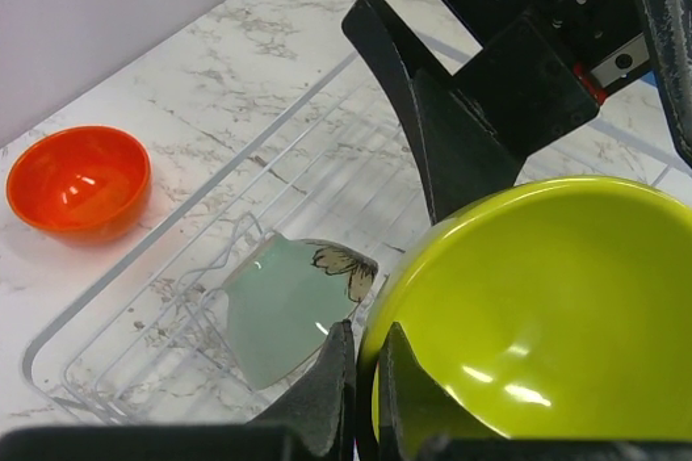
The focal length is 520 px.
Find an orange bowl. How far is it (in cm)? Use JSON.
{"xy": [78, 185], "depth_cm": 44.9}
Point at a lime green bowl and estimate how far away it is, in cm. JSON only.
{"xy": [574, 307], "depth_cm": 16.7}
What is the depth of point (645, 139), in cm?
57.9
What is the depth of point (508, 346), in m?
0.172
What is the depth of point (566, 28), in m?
0.201
